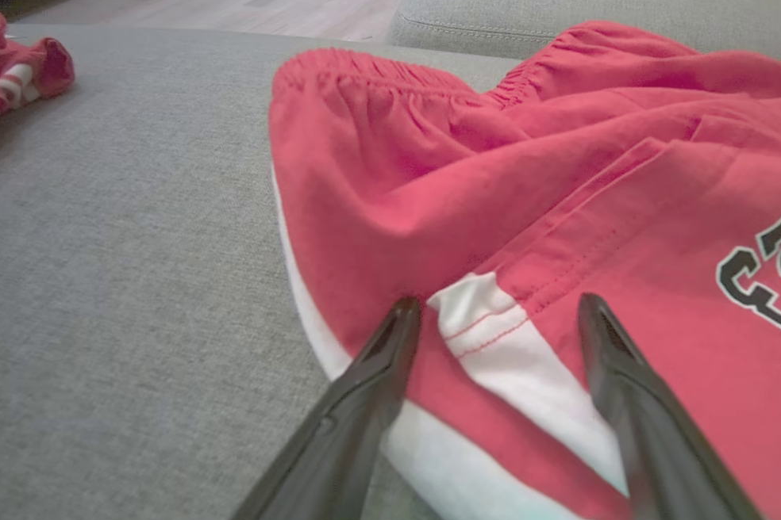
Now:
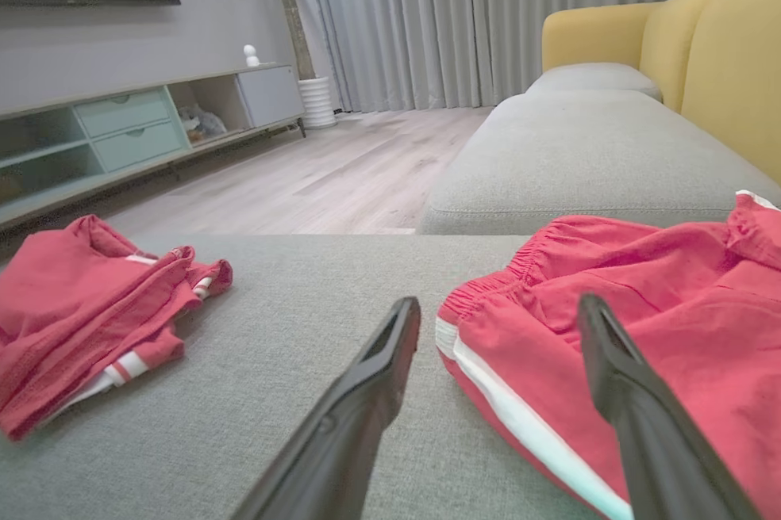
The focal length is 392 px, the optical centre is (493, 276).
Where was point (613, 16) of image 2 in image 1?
out of view
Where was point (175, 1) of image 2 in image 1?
out of view
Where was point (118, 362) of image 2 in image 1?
out of view
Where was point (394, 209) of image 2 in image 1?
[369, 35]
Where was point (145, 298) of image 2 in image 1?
out of view
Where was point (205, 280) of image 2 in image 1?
[19, 68]
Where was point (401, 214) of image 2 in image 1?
[376, 42]
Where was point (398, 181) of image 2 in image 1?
[376, 0]
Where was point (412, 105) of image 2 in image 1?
out of view
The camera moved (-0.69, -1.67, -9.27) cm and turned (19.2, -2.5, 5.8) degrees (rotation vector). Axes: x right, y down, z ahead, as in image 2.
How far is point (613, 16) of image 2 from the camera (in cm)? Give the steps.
In image 1: out of view, so can't triangulate
Depth: about 227.6 cm
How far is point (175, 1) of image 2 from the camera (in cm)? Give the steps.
In image 1: out of view, so can't triangulate
Depth: about 208.4 cm
